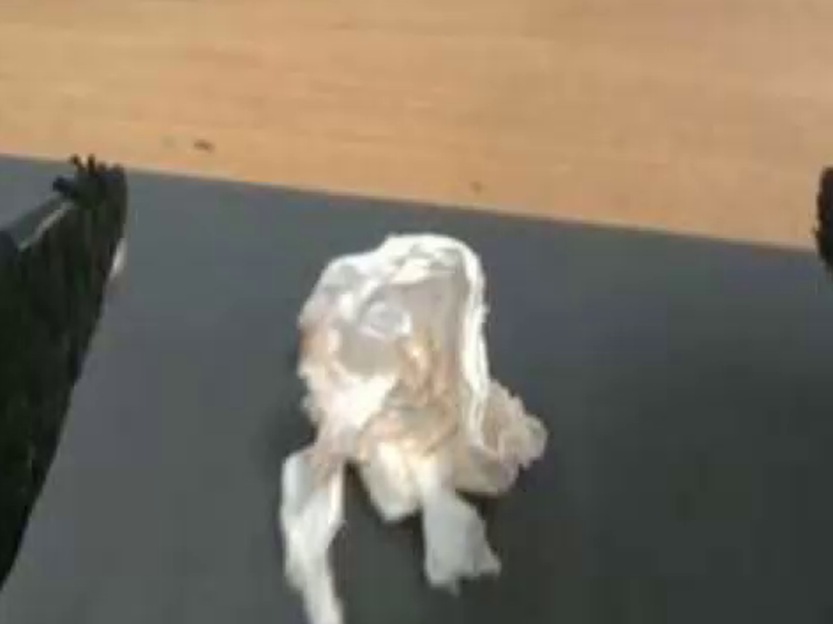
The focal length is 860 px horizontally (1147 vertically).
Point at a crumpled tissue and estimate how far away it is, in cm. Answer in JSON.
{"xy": [396, 408], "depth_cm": 21.2}
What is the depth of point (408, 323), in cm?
20.6
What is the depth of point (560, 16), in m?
0.394
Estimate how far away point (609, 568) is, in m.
0.215
